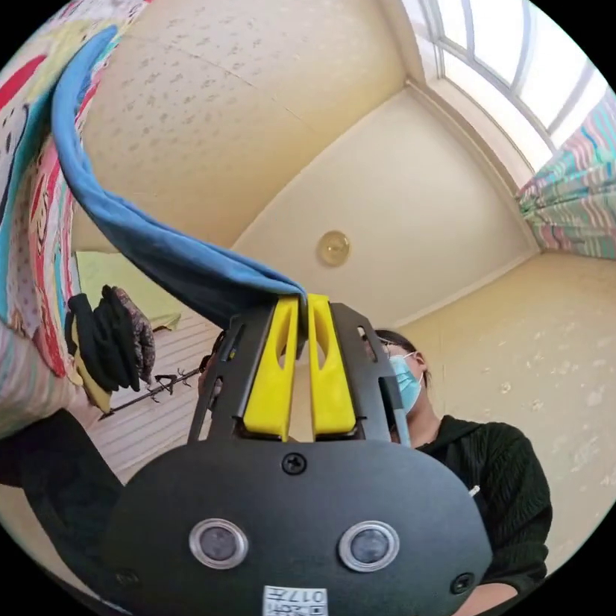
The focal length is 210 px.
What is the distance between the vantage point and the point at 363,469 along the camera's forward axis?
4.7 centimetres

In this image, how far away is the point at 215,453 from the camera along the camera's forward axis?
4.9 cm

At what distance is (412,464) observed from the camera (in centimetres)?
4.7

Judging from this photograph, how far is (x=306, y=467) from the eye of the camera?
4.8 centimetres

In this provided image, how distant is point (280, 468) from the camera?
47 millimetres

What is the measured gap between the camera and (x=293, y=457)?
0.052 metres
